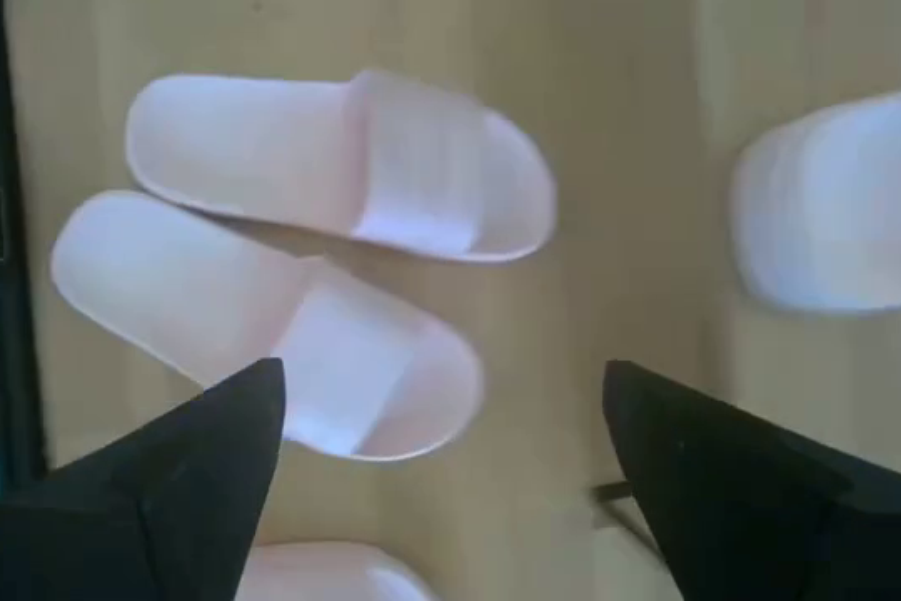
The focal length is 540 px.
1. need to line up on the light pink soft slide sandal @ [306, 570], how much each way
0.069 m left; 0.219 m down
2. Project the fingertip-to-light pink soft slide sandal @ [306, 570] vector onto the approach axis: how long is it?
0.159 m
